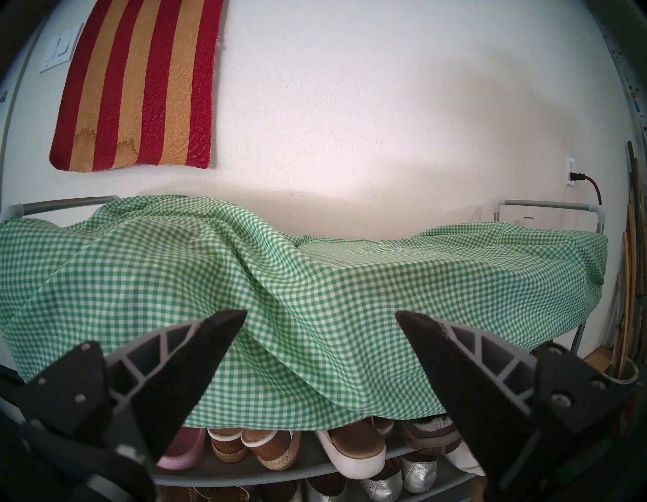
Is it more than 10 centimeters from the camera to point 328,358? Yes
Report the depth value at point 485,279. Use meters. I'd estimate 0.221 meters.
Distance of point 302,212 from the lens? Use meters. The depth is 0.521 meters.
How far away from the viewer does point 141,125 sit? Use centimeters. Its depth is about 42.3 centimeters.
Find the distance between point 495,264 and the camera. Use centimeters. Roughly 23.1 centimeters from the viewpoint.
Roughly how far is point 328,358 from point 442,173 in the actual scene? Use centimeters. Around 55.4 centimeters, point to point.
